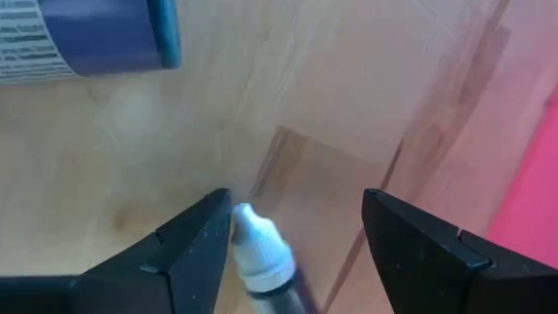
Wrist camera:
**Question:** So how far away from us is the white-capped dropper bottle located at (264, 260) in this picture in inches?
**Answer:** 4.2

**Question:** How far off is the spot at pixel (241, 73) from whoever took this picture in inches?
**Answer:** 4.0

**Question:** Can you tell how far the spot at pixel (121, 182) is from the camera in inches?
**Answer:** 3.9

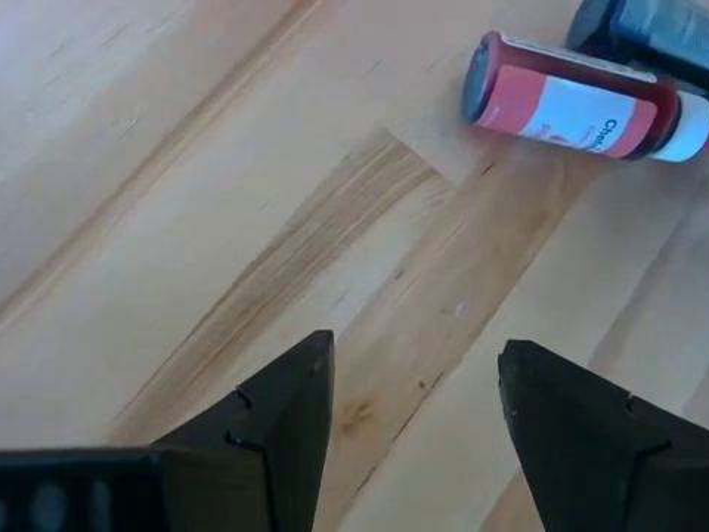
**Question:** So how far away from us is the red bottle located at (567, 110) in this picture in inches?
**Answer:** 6.9

**Question:** How far off is the spot at pixel (327, 74) from whoever took this picture in inches?
**Answer:** 7.8

**Question:** Can you tell how far the spot at pixel (615, 497) is from the camera in inches?
**Answer:** 2.5

